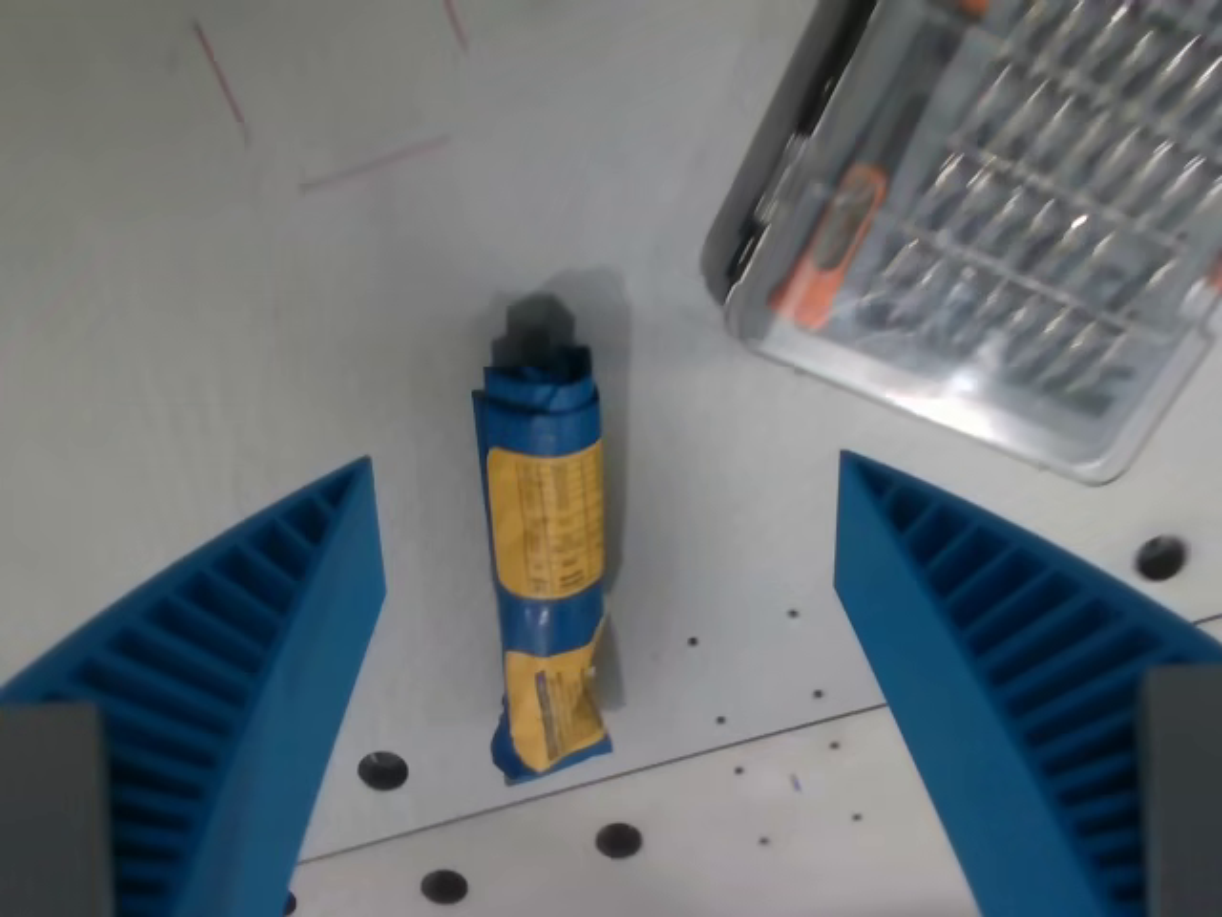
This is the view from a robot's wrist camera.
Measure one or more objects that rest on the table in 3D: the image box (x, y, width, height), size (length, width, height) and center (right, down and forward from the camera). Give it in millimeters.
- blue yellow wrapped tube: [474, 348, 137, 435], [146, 37, 34], [-21, 34, 364] mm

